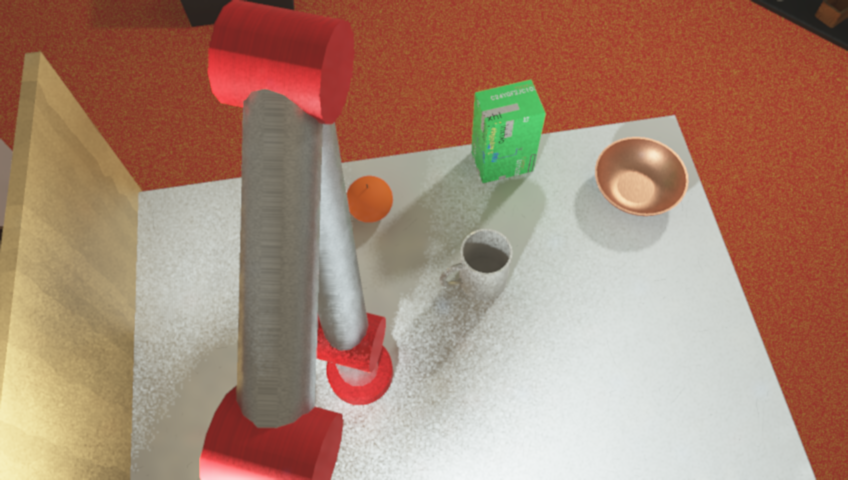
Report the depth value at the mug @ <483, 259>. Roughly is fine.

117 cm.

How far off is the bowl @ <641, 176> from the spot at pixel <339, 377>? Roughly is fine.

61 cm.

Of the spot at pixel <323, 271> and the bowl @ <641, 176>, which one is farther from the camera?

The bowl @ <641, 176>.

